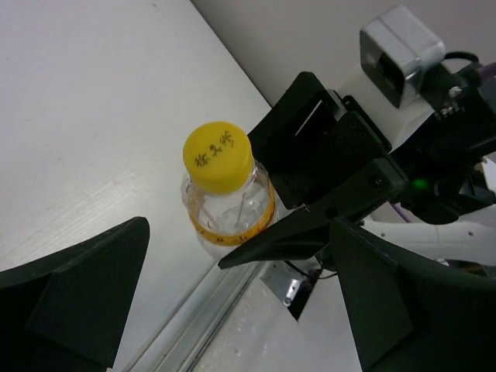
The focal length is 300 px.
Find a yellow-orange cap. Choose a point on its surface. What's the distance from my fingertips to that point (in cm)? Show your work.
Where the fingertips would meet: at (238, 223), depth ≈ 14.9 cm
Yellow-orange cap: at (218, 156), depth ≈ 13.2 cm
Forward = object depth − fingertip depth = 13.2 − 14.9 = -1.7 cm
Right of the fingertips ≈ -0.8 cm
Down from the fingertips ≈ -3.1 cm
Straight-line distance = √(forward² + right² + down²) = √((-1.7)² + (-0.8)² + (-3.1)²) = 3.6 cm
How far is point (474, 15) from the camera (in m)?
0.483
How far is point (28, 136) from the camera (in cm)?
39.6
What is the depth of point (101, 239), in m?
0.111
